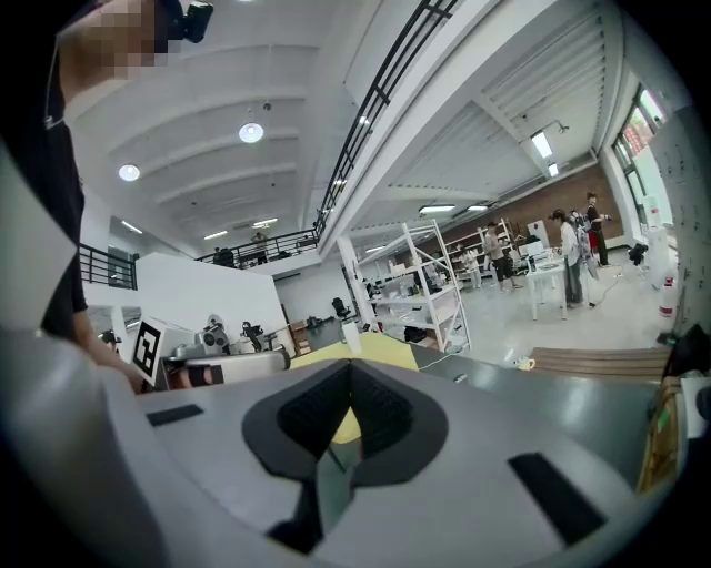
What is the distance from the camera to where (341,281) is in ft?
25.099

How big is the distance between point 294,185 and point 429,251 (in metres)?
6.755

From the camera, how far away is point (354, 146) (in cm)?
275.9

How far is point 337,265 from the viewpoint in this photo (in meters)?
7.661

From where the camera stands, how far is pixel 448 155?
210.5 cm

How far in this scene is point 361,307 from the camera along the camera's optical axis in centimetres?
387.8

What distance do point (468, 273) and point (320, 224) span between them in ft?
18.522

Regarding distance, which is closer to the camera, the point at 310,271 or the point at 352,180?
the point at 352,180

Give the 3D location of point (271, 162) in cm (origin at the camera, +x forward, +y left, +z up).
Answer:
(520.2, 300.4, 427.3)

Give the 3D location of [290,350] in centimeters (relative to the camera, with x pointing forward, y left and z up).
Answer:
(360.5, 143.8, -173.0)

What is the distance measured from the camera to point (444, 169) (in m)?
2.486

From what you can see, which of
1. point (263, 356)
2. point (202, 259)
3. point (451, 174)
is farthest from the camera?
point (202, 259)

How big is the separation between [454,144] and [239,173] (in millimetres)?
6763

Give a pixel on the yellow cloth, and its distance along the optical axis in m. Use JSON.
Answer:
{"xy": [367, 353], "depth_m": 1.058}

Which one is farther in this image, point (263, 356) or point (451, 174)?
point (451, 174)

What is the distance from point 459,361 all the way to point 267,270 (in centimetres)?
567.2

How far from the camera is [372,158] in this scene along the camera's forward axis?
1902 mm

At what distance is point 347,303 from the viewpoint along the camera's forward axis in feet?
24.912
